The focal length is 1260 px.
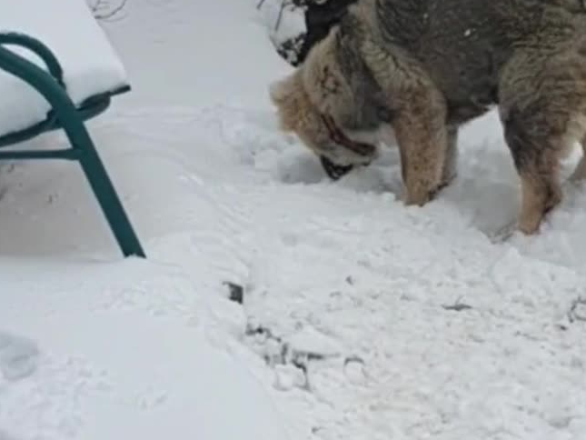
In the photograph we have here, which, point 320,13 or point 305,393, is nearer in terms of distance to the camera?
point 305,393

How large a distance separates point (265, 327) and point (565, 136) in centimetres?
144

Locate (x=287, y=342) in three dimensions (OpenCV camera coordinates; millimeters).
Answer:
(-16, 354, 3633)

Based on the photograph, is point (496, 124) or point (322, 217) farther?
point (496, 124)

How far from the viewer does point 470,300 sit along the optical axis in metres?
4.11

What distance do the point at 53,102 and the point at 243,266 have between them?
0.83 metres

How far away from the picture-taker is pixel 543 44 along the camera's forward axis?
4455 mm

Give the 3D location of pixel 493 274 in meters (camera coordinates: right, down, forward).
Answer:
(0.68, 0.18, 4.25)

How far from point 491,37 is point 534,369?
1376 mm

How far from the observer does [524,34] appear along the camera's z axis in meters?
4.49

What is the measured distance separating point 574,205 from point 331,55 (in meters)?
1.09

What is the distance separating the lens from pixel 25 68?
3426 mm

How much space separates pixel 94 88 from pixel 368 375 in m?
1.14

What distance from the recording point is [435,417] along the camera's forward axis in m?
3.45

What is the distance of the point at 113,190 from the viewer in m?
3.58

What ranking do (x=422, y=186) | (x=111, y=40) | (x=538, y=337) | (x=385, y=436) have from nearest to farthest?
(x=385, y=436)
(x=538, y=337)
(x=422, y=186)
(x=111, y=40)

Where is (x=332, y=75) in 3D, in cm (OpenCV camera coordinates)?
(15, -55, 483)

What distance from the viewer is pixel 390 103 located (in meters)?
4.75

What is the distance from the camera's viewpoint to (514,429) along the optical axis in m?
3.41

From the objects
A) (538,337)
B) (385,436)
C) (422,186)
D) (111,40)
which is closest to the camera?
(385,436)

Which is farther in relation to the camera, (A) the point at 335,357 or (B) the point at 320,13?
(B) the point at 320,13

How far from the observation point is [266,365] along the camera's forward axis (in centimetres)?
349

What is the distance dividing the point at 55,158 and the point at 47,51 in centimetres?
31
